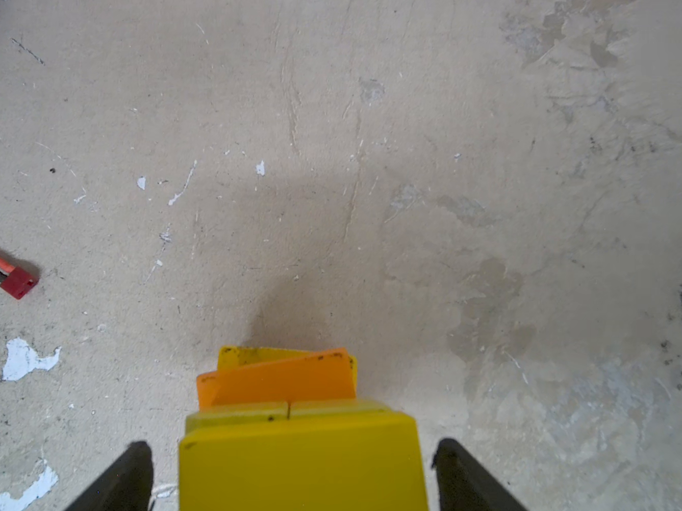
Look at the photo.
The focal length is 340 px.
Q1. Distance of the spot at (83, 72) from the lens?
A) 12.5 cm
B) 20.2 cm
A1. B

Q2. What is the depth value of the spot at (445, 12)?
A) 41.5 cm
B) 15.0 cm
C) 24.9 cm
A2. C

Q3. Determine whether the spot at (339, 242) is located at a distance greater than 50 cm from the camera.
A) No
B) Yes
A3. A

Q4. Roughly how far is the spot at (601, 347) from the spot at (509, 354) in the actual scene?
A) 5.1 cm
B) 8.0 cm
A4. A

Q5. quick check: the spot at (681, 208) or the spot at (509, 354) closer to cam?
A) the spot at (509, 354)
B) the spot at (681, 208)
A5. A

Q6. Could you estimate how far the spot at (601, 347) is from the camera?
A) 45.4 cm
B) 20.9 cm
A6. B

